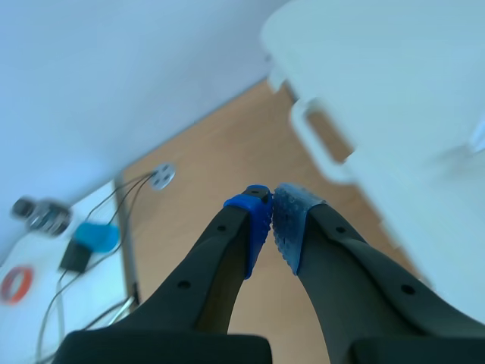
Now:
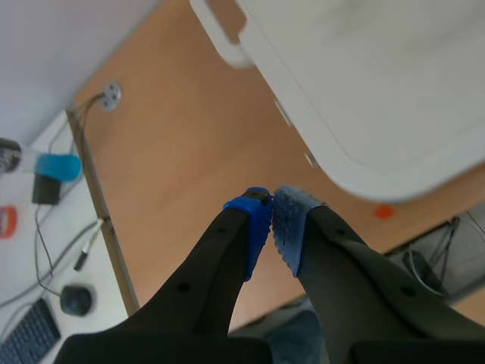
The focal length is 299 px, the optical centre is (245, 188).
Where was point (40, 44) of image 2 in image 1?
[114, 124]
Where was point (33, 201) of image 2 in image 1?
[61, 266]
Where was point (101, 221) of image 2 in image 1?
[130, 299]
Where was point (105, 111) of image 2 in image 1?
[153, 190]
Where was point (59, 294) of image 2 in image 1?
out of view
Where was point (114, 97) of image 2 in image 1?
[165, 178]
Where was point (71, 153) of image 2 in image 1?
[109, 225]
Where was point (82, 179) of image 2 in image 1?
[117, 252]
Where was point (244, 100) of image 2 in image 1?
hidden
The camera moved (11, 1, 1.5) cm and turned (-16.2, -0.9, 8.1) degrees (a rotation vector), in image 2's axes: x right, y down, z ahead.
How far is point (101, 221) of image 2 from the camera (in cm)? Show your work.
Same point in image 1: (130, 299)
Lens distortion: small
Without the rotation = (130, 299) rotated by (16.2, 0.9, -8.1) degrees = (153, 223)
Disparity in x = 153 - 101 = 52 px
Pixels from centre = 153 - 245 = -92 px
Depth = (focal length * move right - pixels from centre * move ahead) / disparity = (299 * 11 - (-92) * 1.5) / 52 = (3289 - (-138)) / 52 = 3427 / 52 = 65.9 cm
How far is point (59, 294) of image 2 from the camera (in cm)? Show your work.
Same point in image 1: out of view, so can't triangulate
Estimated depth ≈ 68.9 cm
